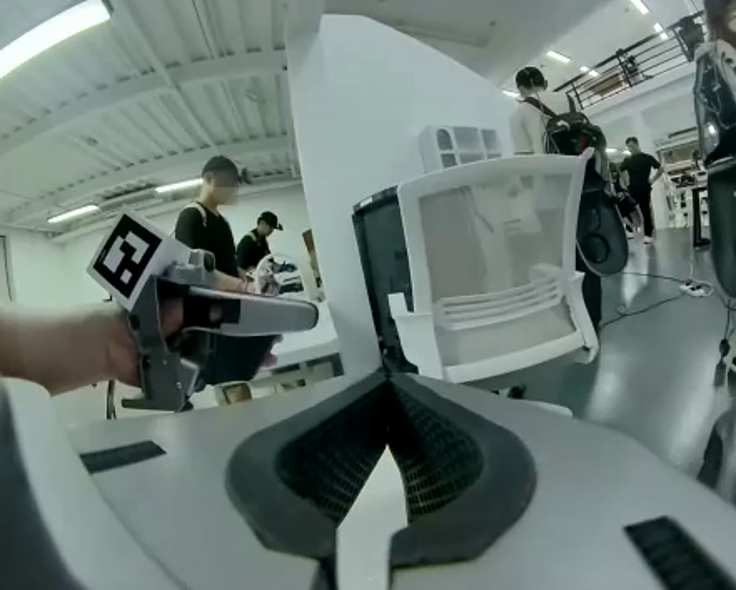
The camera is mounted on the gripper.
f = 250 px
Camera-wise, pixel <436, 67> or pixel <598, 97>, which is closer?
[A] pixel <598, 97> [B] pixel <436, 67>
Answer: B
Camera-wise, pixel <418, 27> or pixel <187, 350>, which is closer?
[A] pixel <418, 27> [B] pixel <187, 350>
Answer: B
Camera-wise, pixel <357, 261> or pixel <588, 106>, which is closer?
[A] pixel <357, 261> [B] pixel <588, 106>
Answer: A
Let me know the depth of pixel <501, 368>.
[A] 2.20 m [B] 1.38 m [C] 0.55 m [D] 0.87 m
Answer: C
